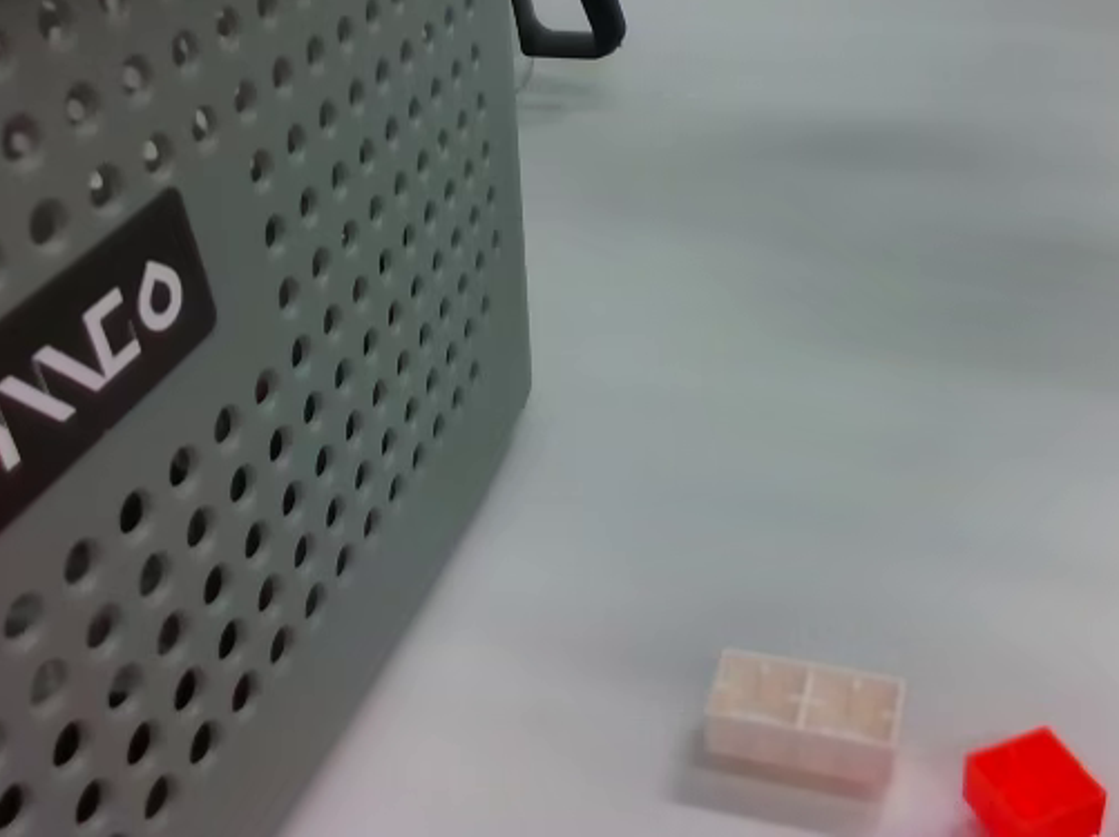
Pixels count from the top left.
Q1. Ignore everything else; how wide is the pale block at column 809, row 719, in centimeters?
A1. 1.9 centimeters

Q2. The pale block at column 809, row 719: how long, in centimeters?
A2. 3.2 centimeters

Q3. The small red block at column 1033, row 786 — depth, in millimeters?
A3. 214 millimeters

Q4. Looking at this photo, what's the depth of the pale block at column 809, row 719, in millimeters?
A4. 229 millimeters

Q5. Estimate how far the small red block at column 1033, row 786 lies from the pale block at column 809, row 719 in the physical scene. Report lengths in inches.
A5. 1.4 inches

